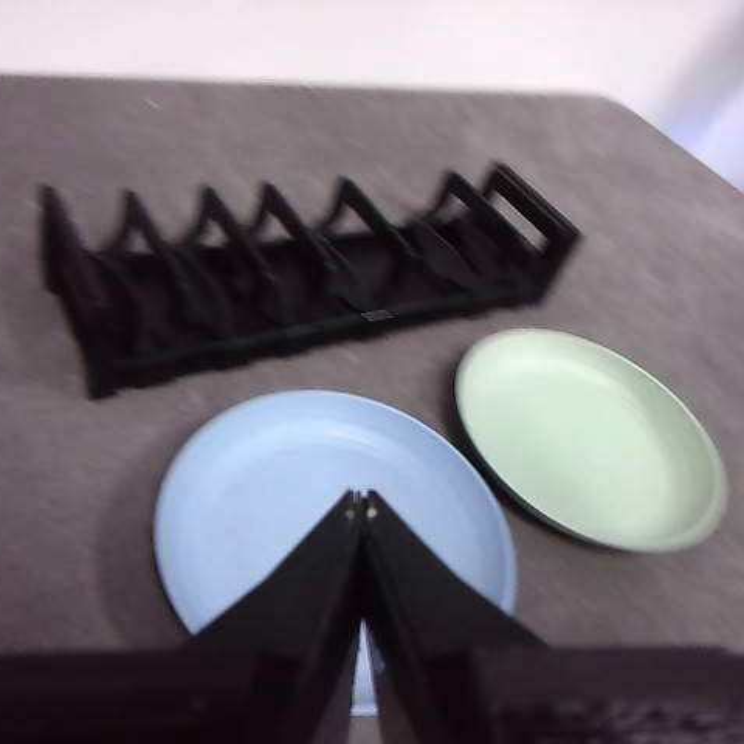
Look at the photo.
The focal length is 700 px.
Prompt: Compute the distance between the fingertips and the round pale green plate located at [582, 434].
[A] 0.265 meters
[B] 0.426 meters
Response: B

